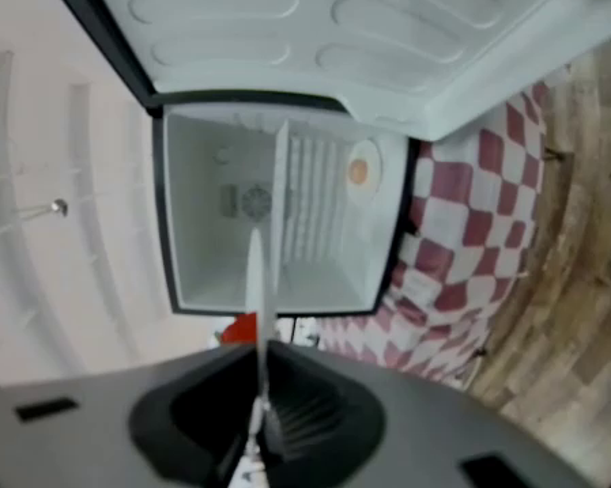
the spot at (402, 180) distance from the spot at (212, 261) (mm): 486
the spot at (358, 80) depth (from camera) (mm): 210
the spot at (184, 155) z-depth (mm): 307
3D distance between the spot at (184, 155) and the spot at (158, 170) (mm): 67
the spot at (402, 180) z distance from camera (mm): 363
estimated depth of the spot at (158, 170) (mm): 258
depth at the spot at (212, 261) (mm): 521
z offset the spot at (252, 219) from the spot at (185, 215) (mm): 183
